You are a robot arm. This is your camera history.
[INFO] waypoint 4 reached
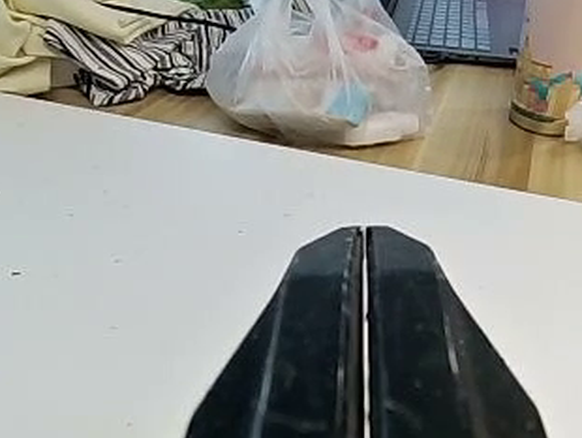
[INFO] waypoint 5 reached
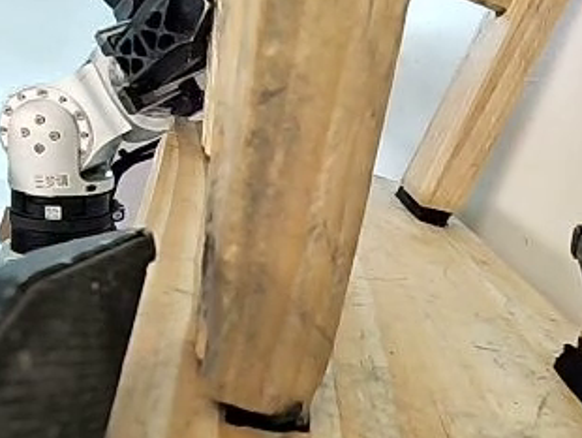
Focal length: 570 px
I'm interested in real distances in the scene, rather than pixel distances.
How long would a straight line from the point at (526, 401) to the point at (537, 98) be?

167 millimeters

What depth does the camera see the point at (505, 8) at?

262 millimeters

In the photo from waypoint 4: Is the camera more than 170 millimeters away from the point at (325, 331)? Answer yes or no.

no

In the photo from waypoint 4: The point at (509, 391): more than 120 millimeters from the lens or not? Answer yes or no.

no

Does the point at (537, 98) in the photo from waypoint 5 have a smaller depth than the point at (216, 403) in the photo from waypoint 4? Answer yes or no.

no

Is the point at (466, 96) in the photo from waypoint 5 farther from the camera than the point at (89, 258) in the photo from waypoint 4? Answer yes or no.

no

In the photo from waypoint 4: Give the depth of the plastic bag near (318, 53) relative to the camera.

458 millimeters

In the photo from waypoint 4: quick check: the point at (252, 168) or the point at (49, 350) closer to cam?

the point at (49, 350)

